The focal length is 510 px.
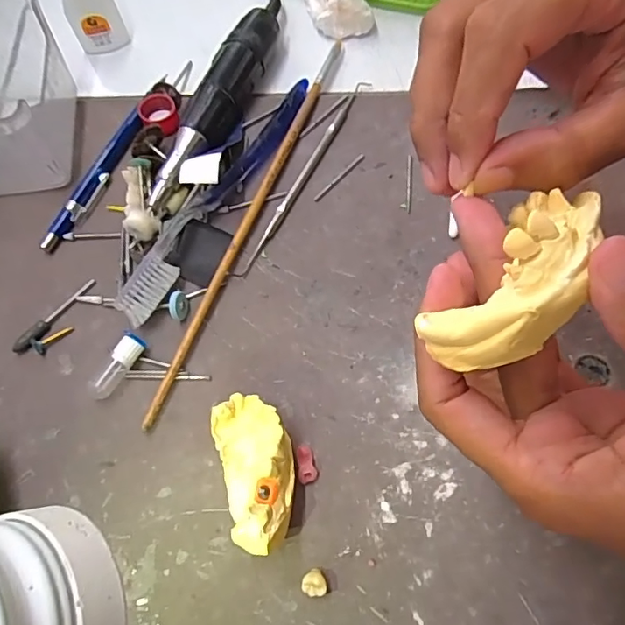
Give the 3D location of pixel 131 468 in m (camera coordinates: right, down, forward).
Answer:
(-0.089, 0.077, 0.251)

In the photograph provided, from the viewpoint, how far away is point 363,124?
1.079ft

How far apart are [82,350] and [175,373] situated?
0.180 ft

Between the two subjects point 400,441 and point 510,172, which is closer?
point 510,172

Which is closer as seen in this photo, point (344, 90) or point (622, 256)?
point (622, 256)

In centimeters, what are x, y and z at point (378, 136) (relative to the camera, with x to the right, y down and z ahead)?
(4.2, -11.1, 32.5)

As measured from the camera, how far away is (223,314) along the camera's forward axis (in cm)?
28.1

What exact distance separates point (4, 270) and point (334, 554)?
237mm

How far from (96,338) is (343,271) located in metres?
0.139

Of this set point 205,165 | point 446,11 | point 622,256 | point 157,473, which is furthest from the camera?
point 205,165

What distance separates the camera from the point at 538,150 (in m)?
0.155

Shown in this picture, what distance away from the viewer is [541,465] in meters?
0.142

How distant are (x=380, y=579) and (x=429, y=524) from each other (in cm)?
3.3

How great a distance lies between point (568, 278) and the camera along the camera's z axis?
132 millimetres

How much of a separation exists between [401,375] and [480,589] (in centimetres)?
10.5

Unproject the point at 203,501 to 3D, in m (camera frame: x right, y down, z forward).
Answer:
(-0.052, 0.091, 0.244)

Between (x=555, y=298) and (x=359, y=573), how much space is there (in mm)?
163

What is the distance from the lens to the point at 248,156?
30.7 cm

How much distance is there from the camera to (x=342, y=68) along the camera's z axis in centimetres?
35.2

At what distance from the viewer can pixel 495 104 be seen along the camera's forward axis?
146 millimetres

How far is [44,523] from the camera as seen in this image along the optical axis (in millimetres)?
147

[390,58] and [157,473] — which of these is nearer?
[157,473]

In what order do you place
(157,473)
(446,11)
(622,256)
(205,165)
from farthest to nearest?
(205,165), (157,473), (446,11), (622,256)
